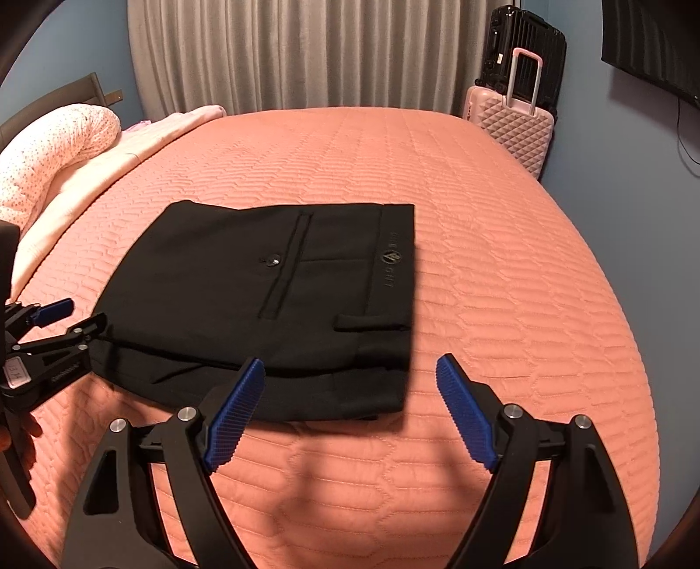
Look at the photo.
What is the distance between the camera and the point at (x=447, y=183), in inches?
17.9 in
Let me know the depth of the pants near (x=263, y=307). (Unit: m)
0.215 m
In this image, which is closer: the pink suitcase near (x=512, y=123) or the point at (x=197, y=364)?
the point at (x=197, y=364)
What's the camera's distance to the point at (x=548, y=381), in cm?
20.2 cm
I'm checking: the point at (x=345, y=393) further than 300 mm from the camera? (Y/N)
N
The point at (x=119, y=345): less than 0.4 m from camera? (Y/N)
Y
